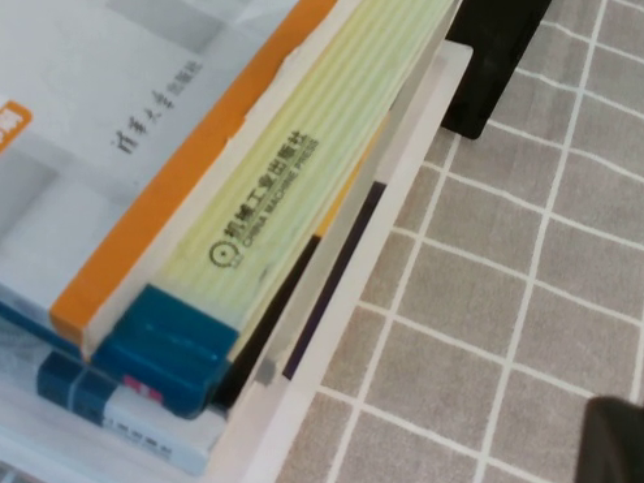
Of the two, the stand at 505,31 and the translucent tray at 342,305, the farther is the stand.
The camera is separated from the yellow-green-spined book at 329,137 by 19 centimeters.
When the surface at 461,419 and the surface at 121,14 are compared by distance to the camera, the closer is the surface at 121,14.
From the look of it, the surface at 576,76 is 39 centimeters from the camera.
A straight line from the yellow-green-spined book at 329,137 to the surface at 121,14 would be 6 centimeters long.
The range from the camera to the surface at 112,176 is 16 centimeters.
From the surface at 461,419 to the stand at 505,31 it is 15 centimeters.
